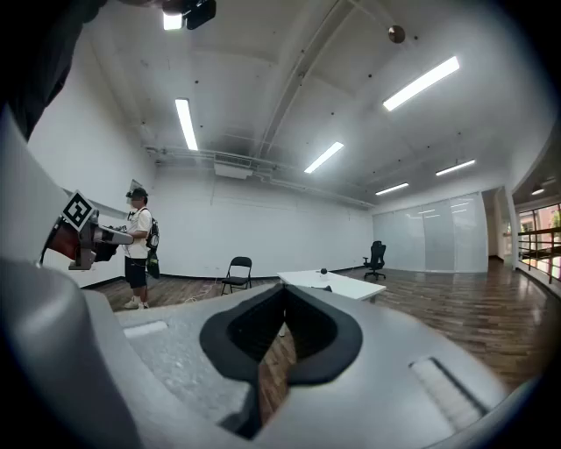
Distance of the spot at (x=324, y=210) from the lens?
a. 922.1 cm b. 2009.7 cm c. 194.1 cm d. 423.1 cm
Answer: d.
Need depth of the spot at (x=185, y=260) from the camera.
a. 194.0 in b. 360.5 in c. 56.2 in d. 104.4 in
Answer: d.
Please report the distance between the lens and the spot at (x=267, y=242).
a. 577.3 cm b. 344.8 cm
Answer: b.
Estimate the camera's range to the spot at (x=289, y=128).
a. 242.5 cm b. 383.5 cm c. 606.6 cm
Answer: a.
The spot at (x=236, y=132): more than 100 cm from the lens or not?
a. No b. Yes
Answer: b.
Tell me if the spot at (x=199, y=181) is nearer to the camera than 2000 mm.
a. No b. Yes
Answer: a.
